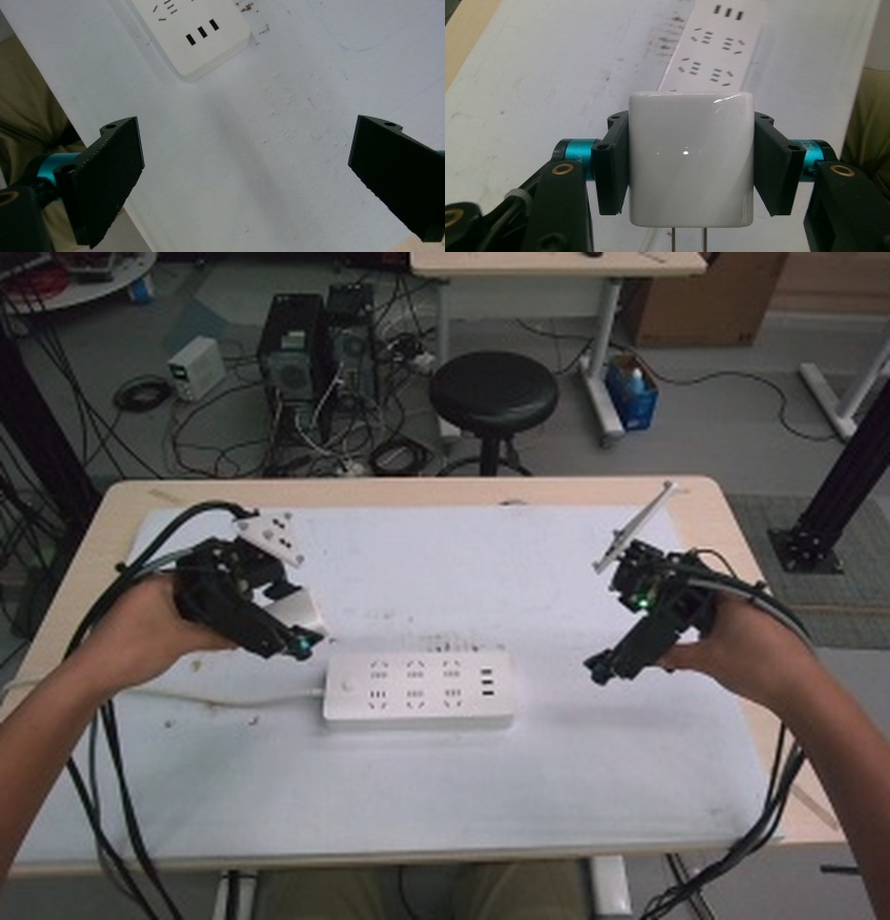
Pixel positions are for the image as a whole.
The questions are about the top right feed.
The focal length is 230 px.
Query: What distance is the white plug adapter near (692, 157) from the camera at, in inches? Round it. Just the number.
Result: 3
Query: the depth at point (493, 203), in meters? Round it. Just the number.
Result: 0.28
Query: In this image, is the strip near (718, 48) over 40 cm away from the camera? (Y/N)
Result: N
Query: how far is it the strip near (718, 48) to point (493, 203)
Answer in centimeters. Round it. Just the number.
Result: 33
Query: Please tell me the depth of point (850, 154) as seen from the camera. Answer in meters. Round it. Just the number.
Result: 0.42
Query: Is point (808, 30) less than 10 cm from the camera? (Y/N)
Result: N
